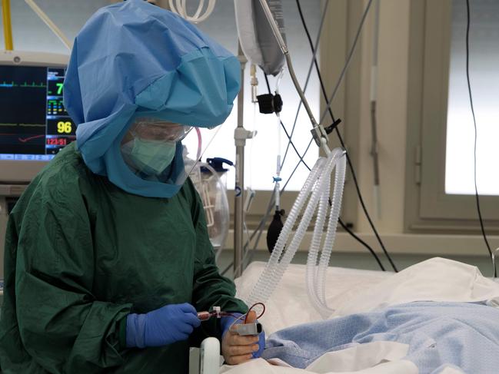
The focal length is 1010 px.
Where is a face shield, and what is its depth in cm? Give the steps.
Position in the image: (164, 150)
Edges: (121, 151), (208, 146)
Size in pixels = √((208 - 121)² + (151 - 146)²) = 87 px
Physical size ≈ 23.8 cm
Distance = focal length × physical size / size in pixels = 1010 × 23.8 / 87 = 276.3 cm
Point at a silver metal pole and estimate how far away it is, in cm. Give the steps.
Position in the image: (238, 173)
Edges: (236, 276), (238, 44)
Size in pixels = √((238 - 236)² + (276 - 44)²) = 232 px
Physical size ≈ 88.2 cm
Distance = focal length × physical size / size in pixels = 1010 × 88.2 / 232 = 384.0 cm
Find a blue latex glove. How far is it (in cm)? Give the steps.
Position in the image: (161, 326)
Edges: (126, 335), (197, 316)
Size in pixels = √((197 - 126)² + (335 - 316)²) = 73 px
Physical size ≈ 19.1 cm
Distance = focal length × physical size / size in pixels = 1010 × 19.1 / 73 = 264.3 cm
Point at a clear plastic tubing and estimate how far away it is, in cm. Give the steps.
Position in the image: (330, 236)
Edges: (314, 307), (342, 157)
Size in pixels = √((342 - 314)² + (307 - 157)²) = 153 px
Physical size ≈ 53.1 cm
Distance = focal length × physical size / size in pixels = 1010 × 53.1 / 153 = 350.5 cm
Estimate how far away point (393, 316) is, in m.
2.99
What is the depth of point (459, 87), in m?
4.87
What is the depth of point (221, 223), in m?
3.93
